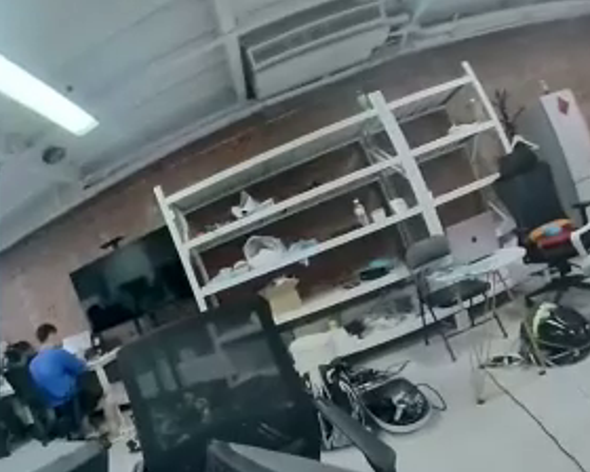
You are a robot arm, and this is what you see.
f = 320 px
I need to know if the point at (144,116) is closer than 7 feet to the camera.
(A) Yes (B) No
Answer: B
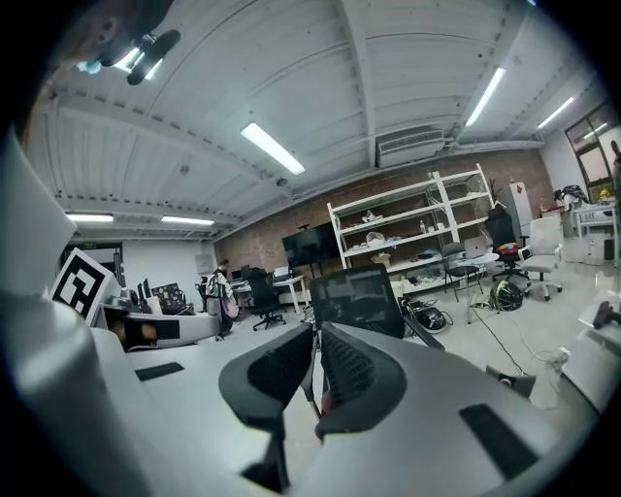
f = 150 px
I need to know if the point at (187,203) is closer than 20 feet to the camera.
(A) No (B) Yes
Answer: B
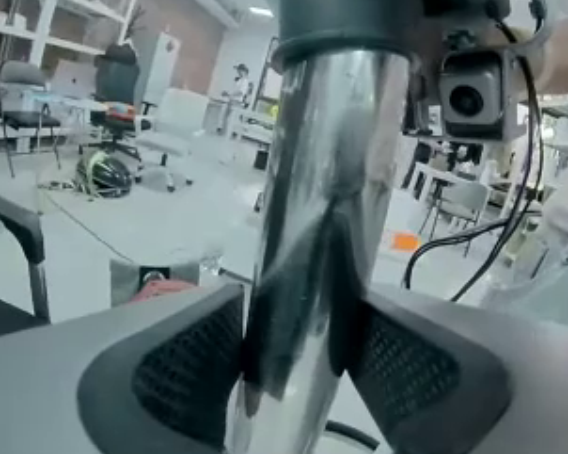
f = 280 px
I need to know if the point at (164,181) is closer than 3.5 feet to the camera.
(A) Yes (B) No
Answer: B
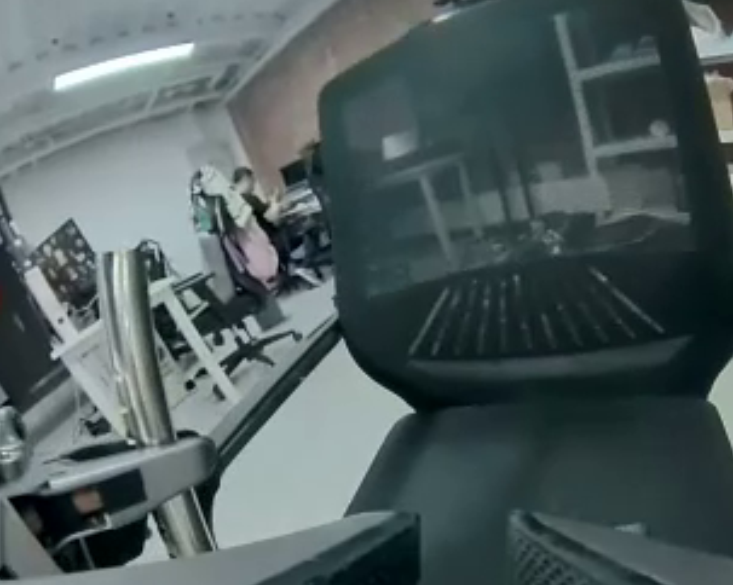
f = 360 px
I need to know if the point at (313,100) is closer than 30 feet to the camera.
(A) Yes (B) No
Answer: A
